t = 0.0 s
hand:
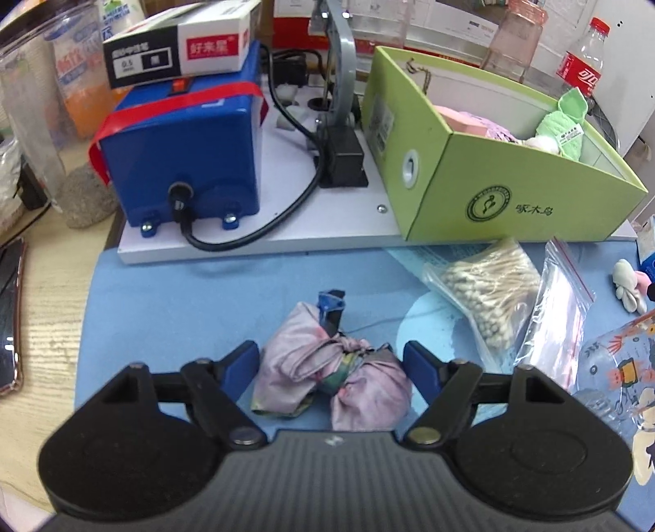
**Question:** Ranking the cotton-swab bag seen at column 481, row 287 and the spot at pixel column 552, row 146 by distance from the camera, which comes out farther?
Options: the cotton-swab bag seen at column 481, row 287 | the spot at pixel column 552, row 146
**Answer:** the spot at pixel column 552, row 146

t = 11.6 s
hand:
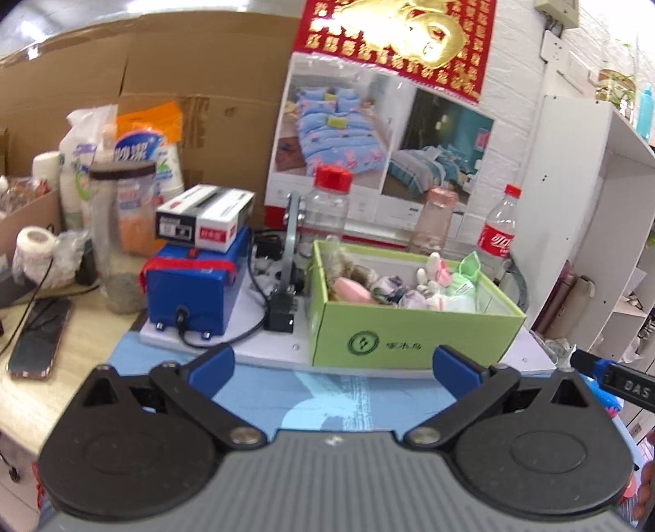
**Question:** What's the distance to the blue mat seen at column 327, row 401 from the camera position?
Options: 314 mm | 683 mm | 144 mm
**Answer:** 314 mm

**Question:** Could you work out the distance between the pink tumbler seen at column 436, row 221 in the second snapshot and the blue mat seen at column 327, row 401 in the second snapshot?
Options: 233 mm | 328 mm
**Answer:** 328 mm

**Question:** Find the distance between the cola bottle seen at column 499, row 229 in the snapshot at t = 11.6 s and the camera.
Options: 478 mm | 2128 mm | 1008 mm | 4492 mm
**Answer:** 478 mm

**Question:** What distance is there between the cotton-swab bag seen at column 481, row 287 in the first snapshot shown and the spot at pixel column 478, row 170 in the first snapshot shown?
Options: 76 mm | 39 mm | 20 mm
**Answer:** 76 mm

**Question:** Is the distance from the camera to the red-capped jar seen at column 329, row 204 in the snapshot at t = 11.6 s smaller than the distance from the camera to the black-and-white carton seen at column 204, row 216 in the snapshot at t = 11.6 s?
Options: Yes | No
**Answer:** No

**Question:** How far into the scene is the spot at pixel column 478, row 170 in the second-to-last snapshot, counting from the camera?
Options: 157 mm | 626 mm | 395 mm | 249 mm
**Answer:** 157 mm

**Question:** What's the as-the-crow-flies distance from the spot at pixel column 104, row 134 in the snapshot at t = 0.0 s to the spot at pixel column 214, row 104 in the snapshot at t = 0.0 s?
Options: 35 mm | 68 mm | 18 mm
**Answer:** 68 mm

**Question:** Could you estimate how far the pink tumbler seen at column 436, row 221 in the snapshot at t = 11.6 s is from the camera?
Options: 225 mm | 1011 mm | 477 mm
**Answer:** 477 mm

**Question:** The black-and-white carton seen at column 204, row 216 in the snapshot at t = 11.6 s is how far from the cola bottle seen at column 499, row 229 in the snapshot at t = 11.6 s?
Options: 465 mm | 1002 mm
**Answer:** 465 mm

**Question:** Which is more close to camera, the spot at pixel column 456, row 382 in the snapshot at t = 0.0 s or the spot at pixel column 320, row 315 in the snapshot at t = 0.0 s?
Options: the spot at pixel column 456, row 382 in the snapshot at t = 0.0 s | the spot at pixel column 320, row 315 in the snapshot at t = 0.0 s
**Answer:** the spot at pixel column 456, row 382 in the snapshot at t = 0.0 s

